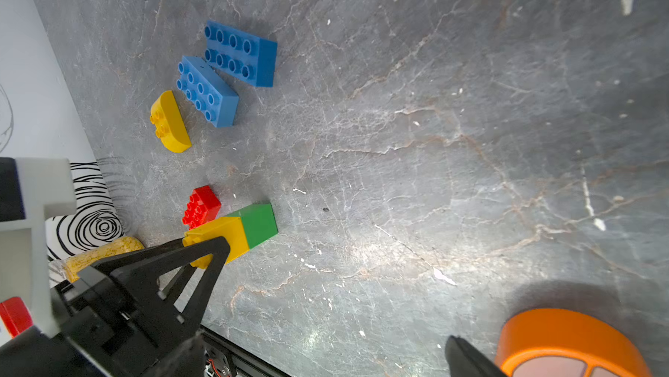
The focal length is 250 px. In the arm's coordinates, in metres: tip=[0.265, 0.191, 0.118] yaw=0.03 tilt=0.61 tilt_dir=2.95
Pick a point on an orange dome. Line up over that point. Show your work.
Orange dome: at (579, 345)
Going straight down, the gripper lands at: (414, 239)
Offset right in the image: about 0.090 m
Offset up in the image: about -0.020 m
Image right, in the arm's axes = (cos(yaw), sin(yaw)) = (cos(0.03), sin(0.03)) = (1.000, 0.030)
Image up, in the arm's axes = (-sin(yaw), cos(yaw)) = (-0.030, 1.000)
Move = offset right * image right + offset up * image up = 0.090 * (1.000, 0.030) + (-0.020) * (-0.030, 1.000) = (0.091, -0.017) m
New position = tip + move = (0.265, 0.191) + (0.091, -0.017) = (0.356, 0.174) m
Distance to move = sqrt(0.091^2 + (-0.017)^2) = 0.093 m
Lined up before the move (within 0.02 m)? 0.093 >= 0.02, so no
